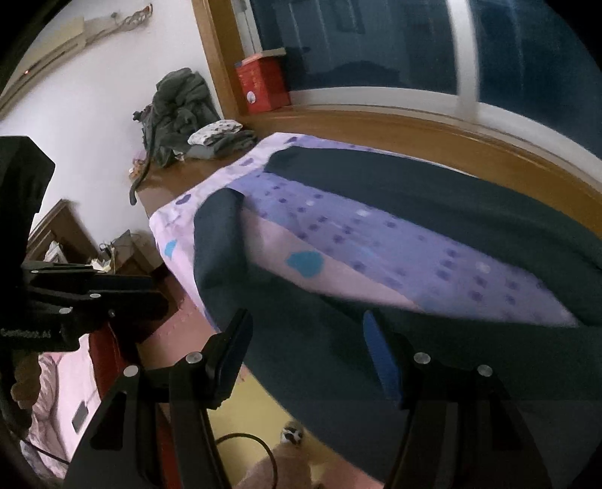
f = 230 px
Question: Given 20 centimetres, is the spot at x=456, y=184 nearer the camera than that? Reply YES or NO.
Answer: NO

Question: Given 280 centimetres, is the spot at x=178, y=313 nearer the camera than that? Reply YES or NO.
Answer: YES

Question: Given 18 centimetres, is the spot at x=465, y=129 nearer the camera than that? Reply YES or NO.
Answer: NO

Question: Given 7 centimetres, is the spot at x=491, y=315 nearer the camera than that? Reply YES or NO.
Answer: NO

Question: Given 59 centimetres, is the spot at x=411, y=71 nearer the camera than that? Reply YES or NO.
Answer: YES

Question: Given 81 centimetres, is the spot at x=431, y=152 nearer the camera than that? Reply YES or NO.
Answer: YES

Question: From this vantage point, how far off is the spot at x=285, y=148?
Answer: 49.9 centimetres

